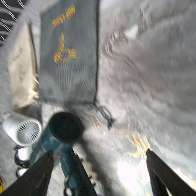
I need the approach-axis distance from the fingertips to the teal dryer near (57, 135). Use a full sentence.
Moving straight along its axis, the tool tip reaches the level of the teal dryer near (57, 135) after 2.7 inches.
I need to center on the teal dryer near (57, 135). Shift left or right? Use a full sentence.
With the gripper as reference, the teal dryer near (57, 135) sits to the left.
